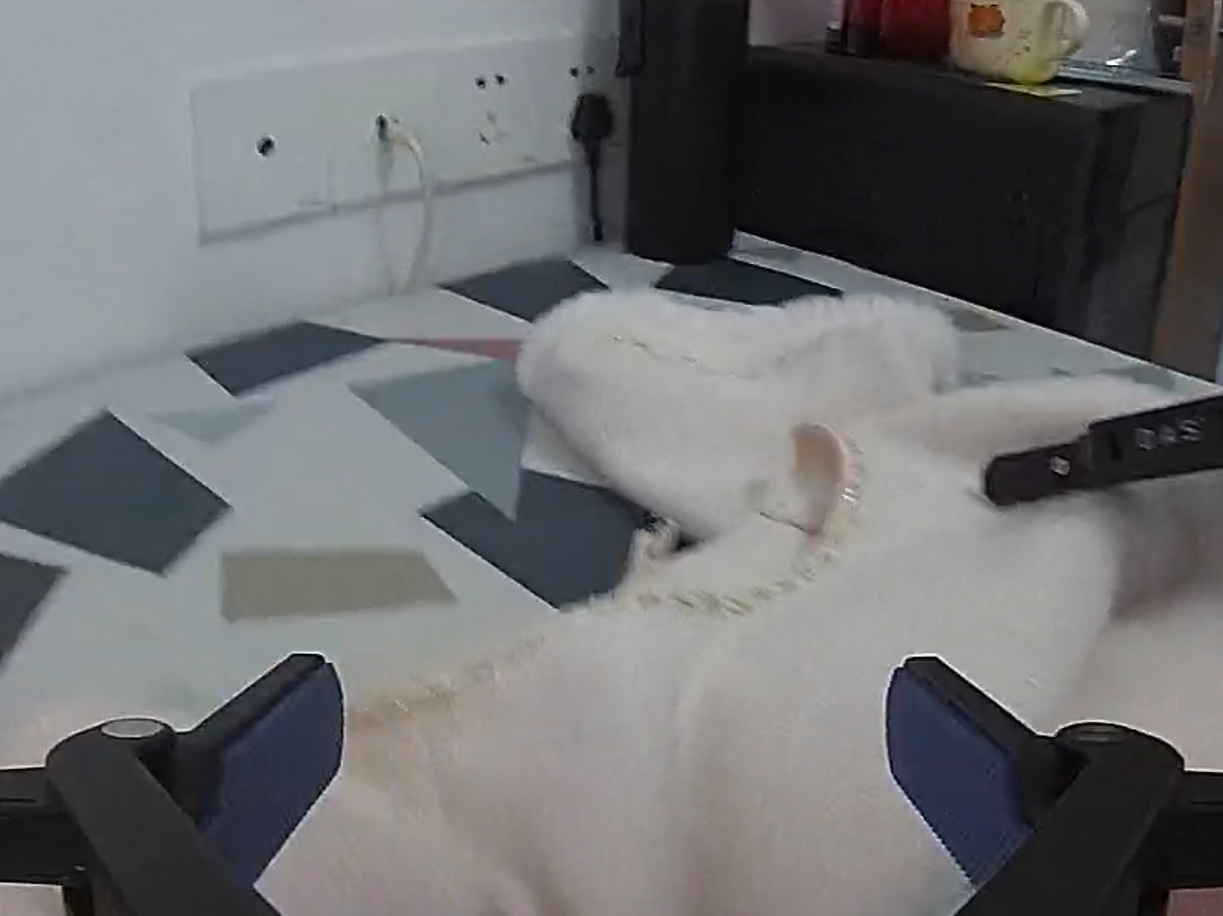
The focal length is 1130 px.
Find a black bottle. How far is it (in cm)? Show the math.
Pixel: (688, 6)
Edge pixels: (630, 84), (738, 89)
Apparent size = sqrt((738 - 630)**2 + (89 - 84)**2) = 108 px
Actual size ~ 7.3 cm
Distance from the camera = focal length * actual size / apparent size = 1130 * 7.3 / 108 = 76.4 cm
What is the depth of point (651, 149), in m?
0.76
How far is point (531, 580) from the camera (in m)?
0.42
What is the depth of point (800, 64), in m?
0.80
